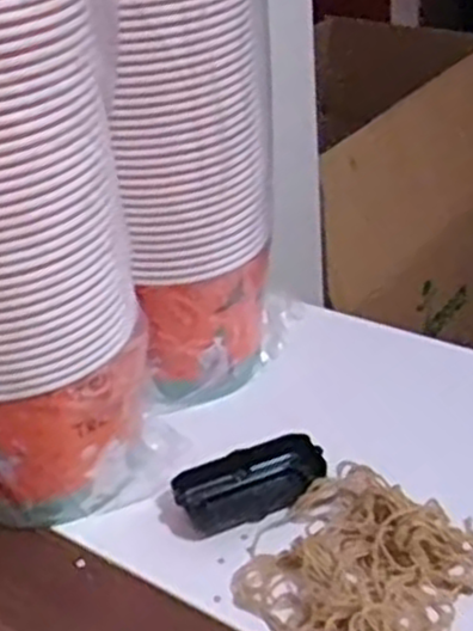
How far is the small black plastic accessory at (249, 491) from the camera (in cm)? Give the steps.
Edge pixels: (180, 508), (322, 451)
Actual size: about 11.3 cm
Size in pixels = sqrt((322 - 180)^2 + (508 - 451)^2) = 153 px
Focal length: about 870 px
Depth = focal length * actual size / size in pixels = 870 * 11.3 / 153 = 64.3 cm
